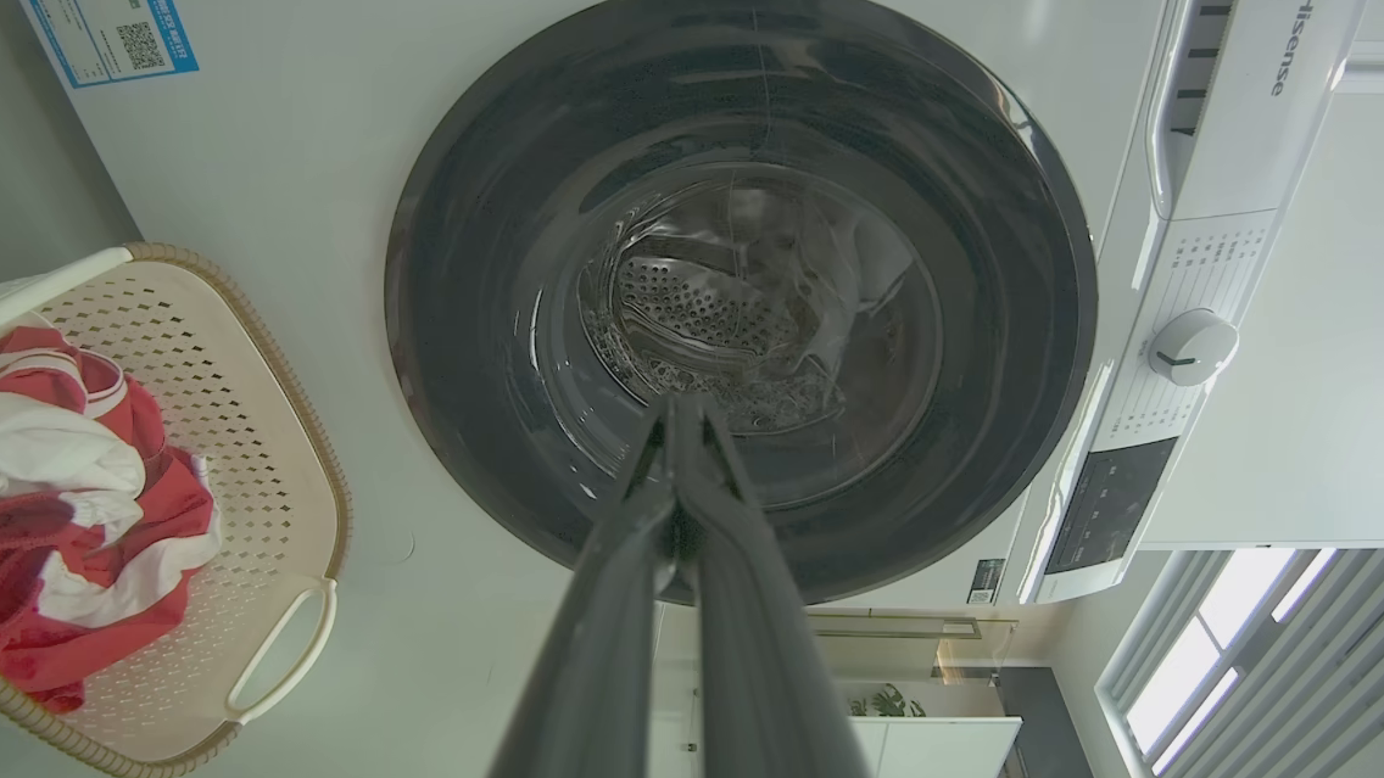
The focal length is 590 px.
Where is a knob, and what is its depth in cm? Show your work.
Pixel: (1192, 345)
Edge pixels: (1170, 380), (1214, 313)
Size in the image = √((1214 − 1170)² + (380 − 313)²) = 80 px
Actual size ≈ 5.2 cm
Distance = focal length × actual size ÷ size in the image = 590 × 5.2 ÷ 80 = 38.4 cm
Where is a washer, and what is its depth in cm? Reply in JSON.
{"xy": [293, 171], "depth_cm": 38.2}
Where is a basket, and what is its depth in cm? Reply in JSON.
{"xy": [258, 413], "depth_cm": 43.1}
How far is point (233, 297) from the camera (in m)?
0.376
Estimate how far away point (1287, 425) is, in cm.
47.6
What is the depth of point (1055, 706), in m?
2.976
